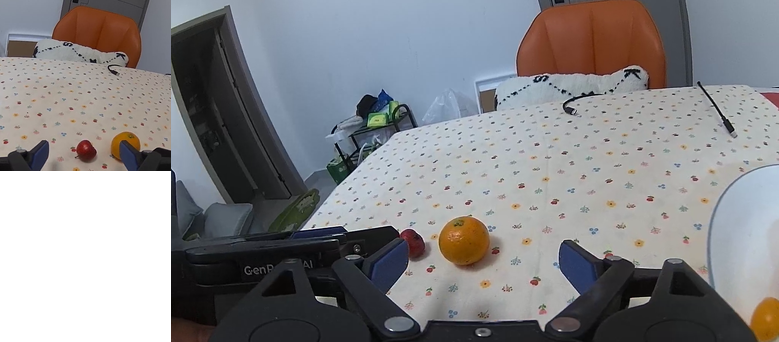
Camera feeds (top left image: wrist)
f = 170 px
### To pick up the small red apple at (86, 151), how wide is it across?
~26 millimeters.

### I want the one farther from the camera, the small red apple at (86, 151) or the flowered tablecloth at (64, 100).
The flowered tablecloth.

### Estimate the real-world distance between the flowered tablecloth at (64, 100) and the orange chair at (98, 33).
~701 millimeters.

